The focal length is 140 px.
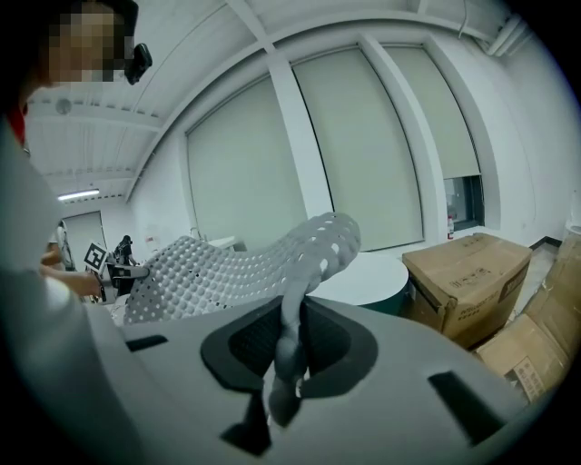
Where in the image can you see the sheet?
(228,268)

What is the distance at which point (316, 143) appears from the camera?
3.194ft

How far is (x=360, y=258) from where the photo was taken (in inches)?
36.04

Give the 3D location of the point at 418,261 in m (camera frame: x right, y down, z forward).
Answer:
(0.688, 0.171, 0.578)

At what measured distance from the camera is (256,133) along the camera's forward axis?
4.020 feet

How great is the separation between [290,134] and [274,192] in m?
0.54

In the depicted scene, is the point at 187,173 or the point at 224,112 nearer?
the point at 224,112

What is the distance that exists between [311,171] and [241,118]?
3.600ft

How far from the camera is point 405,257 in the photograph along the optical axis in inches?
26.35

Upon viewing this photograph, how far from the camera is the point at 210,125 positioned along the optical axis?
1.40 meters

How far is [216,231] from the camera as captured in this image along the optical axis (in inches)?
64.95

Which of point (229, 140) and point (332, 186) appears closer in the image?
point (332, 186)

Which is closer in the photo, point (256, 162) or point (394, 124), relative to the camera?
point (394, 124)

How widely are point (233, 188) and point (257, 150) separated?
0.49 m

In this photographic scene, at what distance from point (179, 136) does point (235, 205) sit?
62.01 inches

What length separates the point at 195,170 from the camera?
161.4cm

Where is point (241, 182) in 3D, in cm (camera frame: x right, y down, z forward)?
(-53.3, -51.3, 138.4)

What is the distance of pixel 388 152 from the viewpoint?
85.2 centimetres
